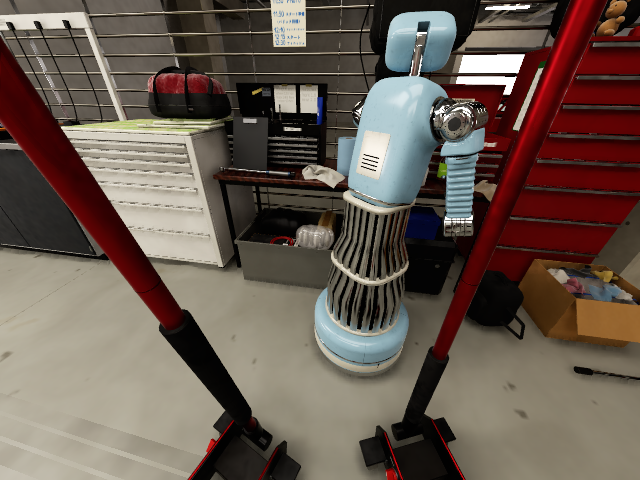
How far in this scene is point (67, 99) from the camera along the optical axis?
5637mm

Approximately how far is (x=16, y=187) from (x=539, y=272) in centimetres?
332.8

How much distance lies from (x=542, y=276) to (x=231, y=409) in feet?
5.66

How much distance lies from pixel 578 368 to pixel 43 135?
190.3 cm

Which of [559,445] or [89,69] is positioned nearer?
[559,445]

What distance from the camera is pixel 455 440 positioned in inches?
36.12

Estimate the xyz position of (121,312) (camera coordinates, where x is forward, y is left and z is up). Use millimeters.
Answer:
(1429, 1202, -439)

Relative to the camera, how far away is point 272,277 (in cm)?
164.0

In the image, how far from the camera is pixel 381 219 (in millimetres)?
804

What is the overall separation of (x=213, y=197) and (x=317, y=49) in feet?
41.64

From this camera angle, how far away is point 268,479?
29.89 inches

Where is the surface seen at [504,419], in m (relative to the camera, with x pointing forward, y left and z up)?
(0.980, -0.766, -0.745)

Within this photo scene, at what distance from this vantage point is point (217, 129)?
149.9cm

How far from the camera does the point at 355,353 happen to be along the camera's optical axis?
1.02 m

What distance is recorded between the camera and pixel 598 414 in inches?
39.38

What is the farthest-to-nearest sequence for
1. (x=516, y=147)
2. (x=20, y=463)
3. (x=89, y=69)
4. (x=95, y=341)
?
(x=89, y=69) → (x=95, y=341) → (x=20, y=463) → (x=516, y=147)

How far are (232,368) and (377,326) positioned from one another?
2.396ft

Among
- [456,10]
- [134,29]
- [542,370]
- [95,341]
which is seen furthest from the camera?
[134,29]

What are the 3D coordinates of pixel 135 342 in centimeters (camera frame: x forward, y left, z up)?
(125.9, 98.4, -54.7)

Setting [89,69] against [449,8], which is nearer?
[449,8]

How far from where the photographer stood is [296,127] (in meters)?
1.44

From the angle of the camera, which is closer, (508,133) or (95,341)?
(95,341)

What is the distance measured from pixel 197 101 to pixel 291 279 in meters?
1.22
